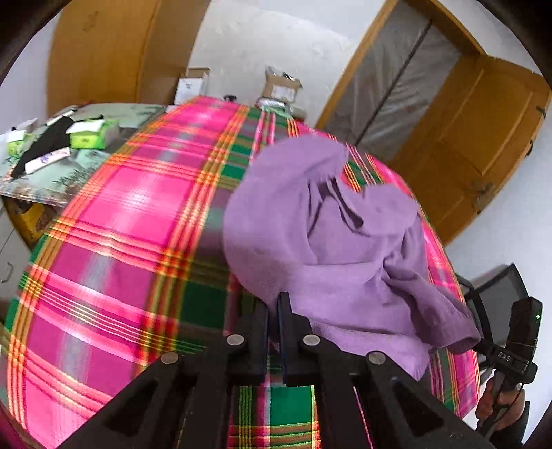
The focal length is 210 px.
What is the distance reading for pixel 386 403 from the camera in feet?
0.141

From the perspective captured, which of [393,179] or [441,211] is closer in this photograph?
[393,179]

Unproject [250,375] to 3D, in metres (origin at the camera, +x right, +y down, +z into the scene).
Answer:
(-0.008, 0.049, 0.066)

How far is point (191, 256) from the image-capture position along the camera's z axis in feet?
0.617

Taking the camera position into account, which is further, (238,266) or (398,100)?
(398,100)

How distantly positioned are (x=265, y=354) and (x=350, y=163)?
521mm

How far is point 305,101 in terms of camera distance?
3.692 ft

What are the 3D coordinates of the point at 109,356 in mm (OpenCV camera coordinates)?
(-123, 86, 106)

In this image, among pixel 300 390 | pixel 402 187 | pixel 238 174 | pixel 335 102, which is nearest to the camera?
pixel 300 390

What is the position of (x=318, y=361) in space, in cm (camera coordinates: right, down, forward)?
(1.7, 4.4, 6.8)

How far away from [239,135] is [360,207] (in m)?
0.270

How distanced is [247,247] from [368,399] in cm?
15.3

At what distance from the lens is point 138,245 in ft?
0.562

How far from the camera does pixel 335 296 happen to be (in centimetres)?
18.9

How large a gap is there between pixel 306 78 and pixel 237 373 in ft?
4.709

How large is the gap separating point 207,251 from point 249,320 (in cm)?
12.0

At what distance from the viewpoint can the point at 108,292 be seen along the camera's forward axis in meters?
0.134

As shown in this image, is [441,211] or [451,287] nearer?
[451,287]

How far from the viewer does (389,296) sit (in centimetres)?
22.0

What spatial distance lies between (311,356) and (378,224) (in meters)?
0.228

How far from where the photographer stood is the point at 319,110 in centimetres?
116.5

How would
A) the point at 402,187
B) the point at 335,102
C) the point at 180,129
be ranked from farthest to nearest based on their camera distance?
the point at 335,102, the point at 402,187, the point at 180,129

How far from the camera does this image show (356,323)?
0.187 meters
